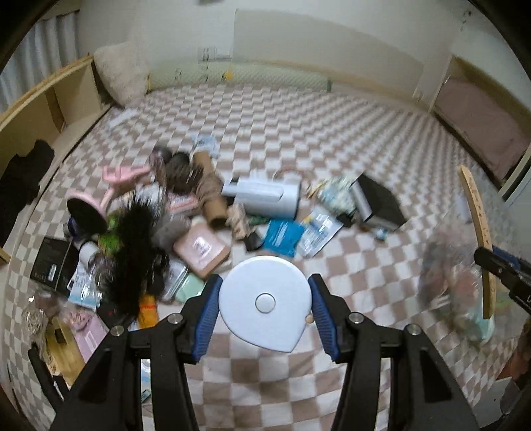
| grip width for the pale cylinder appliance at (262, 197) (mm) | 65 |
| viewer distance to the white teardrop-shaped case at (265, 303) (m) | 0.10 |
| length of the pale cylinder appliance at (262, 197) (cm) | 13 |
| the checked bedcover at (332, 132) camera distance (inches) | 23 |
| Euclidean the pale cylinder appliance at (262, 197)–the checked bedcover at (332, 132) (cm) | 42 |
